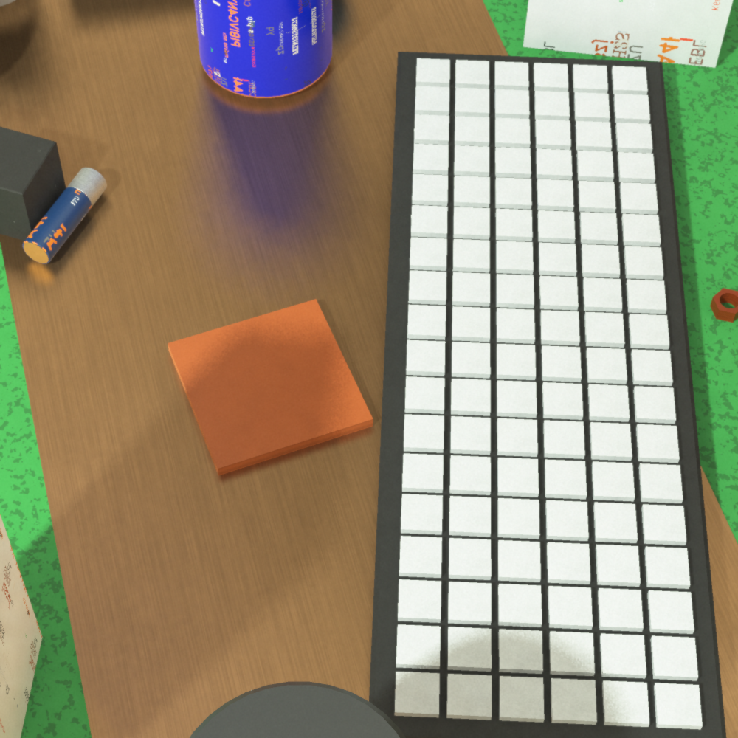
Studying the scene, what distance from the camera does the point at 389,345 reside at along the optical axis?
671 mm

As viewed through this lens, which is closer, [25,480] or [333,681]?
[333,681]

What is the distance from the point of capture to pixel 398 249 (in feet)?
2.304

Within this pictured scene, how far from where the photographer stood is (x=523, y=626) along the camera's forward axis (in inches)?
23.43

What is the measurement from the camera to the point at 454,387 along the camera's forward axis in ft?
2.149

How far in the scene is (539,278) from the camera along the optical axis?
69.2 centimetres

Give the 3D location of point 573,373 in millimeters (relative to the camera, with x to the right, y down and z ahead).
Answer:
(86, 2, 660)

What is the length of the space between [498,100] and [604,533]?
0.237 meters

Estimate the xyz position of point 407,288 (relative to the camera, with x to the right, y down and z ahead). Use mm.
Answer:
(17, -35, 689)

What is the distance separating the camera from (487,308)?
680 mm

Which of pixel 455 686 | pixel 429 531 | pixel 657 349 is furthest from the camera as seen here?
pixel 657 349

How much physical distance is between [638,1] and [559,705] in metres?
0.361

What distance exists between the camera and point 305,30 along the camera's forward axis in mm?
744

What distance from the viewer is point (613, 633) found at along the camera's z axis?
23.39 inches

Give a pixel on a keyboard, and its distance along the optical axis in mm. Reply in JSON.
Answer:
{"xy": [539, 413], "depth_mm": 652}

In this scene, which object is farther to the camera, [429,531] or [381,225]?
[381,225]

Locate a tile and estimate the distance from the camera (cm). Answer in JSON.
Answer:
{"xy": [269, 386], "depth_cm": 66.8}

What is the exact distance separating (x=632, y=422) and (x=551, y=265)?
0.086 m

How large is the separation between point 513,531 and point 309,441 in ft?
0.314
